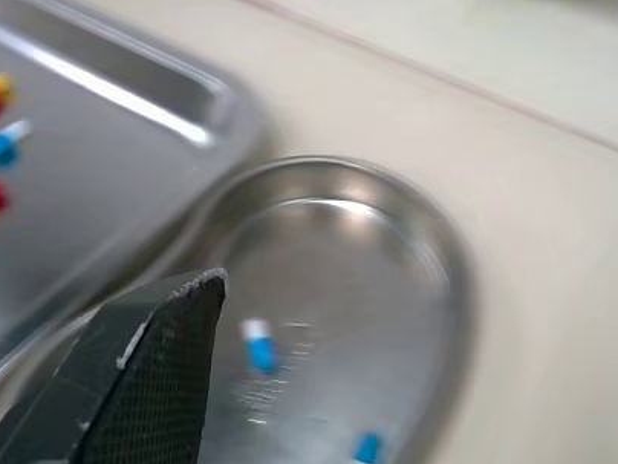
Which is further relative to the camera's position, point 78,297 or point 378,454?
point 78,297

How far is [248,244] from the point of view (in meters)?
0.243

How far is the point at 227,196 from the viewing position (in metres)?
0.238

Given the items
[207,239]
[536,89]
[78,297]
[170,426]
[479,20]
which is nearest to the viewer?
[170,426]

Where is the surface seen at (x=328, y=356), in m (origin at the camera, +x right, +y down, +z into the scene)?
(0.007, 0.044, 0.213)

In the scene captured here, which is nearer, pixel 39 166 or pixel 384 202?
pixel 384 202

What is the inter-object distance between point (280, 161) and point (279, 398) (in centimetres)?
9.6

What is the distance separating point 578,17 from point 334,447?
1.009 feet

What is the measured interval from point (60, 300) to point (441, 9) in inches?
10.86

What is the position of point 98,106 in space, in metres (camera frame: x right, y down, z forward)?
(-0.102, -0.061, 0.306)

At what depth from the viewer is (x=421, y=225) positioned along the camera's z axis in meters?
0.230

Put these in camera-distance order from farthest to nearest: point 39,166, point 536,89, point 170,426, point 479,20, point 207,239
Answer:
point 479,20 > point 536,89 > point 39,166 > point 207,239 > point 170,426

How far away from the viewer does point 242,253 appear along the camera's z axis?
9.48 inches

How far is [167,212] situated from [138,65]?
105 mm

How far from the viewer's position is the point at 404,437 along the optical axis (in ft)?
0.579

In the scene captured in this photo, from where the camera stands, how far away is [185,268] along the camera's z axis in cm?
22.3

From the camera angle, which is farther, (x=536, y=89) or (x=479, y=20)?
(x=479, y=20)

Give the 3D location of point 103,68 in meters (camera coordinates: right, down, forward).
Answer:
(-0.103, -0.082, 0.314)

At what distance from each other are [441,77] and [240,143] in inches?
5.01

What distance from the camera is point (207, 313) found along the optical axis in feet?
0.302

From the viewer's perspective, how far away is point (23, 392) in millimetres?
189

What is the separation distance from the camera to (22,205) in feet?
0.866

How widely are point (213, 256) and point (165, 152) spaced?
0.073 m
